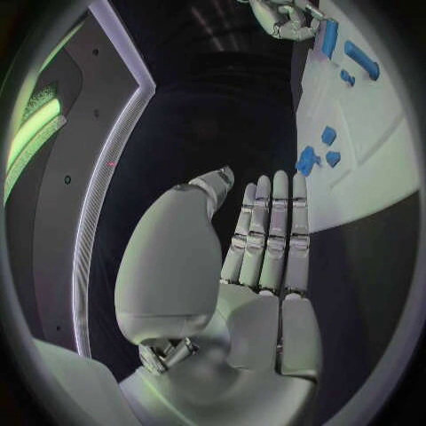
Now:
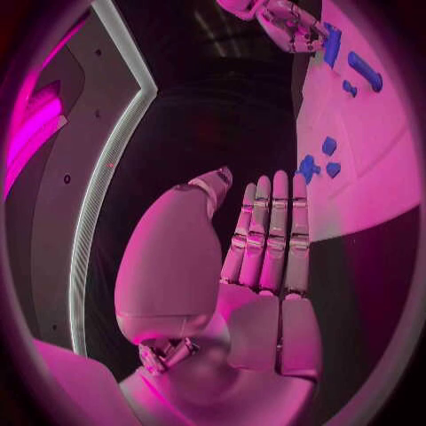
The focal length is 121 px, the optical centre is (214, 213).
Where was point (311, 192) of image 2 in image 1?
[312, 183]
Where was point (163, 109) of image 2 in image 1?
[162, 106]
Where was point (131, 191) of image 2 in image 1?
[132, 189]
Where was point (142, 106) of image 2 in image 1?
[140, 105]
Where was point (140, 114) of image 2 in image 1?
[139, 113]
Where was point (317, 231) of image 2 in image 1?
[317, 221]
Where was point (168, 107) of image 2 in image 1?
[166, 104]
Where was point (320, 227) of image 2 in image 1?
[321, 217]
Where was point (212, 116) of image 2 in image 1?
[211, 111]
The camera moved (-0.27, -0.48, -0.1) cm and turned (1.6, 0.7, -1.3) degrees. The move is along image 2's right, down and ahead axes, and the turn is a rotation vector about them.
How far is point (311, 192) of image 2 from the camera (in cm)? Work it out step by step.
In image 1: (312, 183)
Lens distortion: too large to triangulate
Depth by eye ≈ 20.5 cm
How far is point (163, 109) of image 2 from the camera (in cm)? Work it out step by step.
In image 1: (162, 106)
Lens distortion: too large to triangulate
Depth by eye ≈ 114.1 cm
